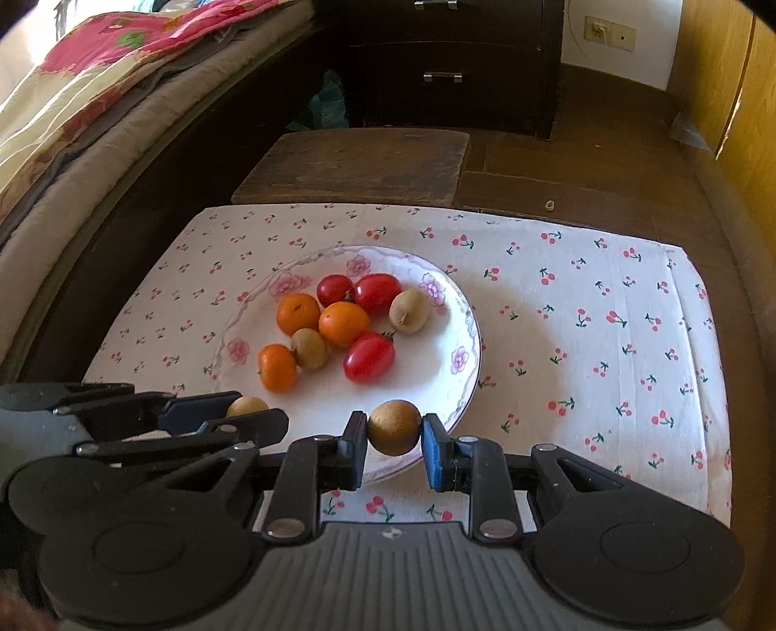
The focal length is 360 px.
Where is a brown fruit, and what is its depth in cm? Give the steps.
Location: (394, 421)
Endpoints: (394, 400), (394, 455)
Apparent span = 455 - 400 = 55 px
Actual span ≈ 2.2 cm
Depth = focal length * actual span / apparent span = 360 * 2.2 / 55 = 14.4 cm
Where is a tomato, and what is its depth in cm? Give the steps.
Location: (370, 356)
Endpoints: (348, 378), (389, 337)
Apparent span = sqrt((389 - 348)^2 + (378 - 337)^2) = 58 px
Actual span ≈ 3.7 cm
Depth = focal length * actual span / apparent span = 360 * 3.7 / 58 = 23.0 cm
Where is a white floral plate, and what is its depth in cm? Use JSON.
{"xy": [435, 371], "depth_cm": 23.9}
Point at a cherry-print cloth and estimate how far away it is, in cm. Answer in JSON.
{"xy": [602, 353], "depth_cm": 23.5}
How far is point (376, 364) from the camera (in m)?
0.233
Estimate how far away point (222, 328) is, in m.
0.298
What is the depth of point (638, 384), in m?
0.216
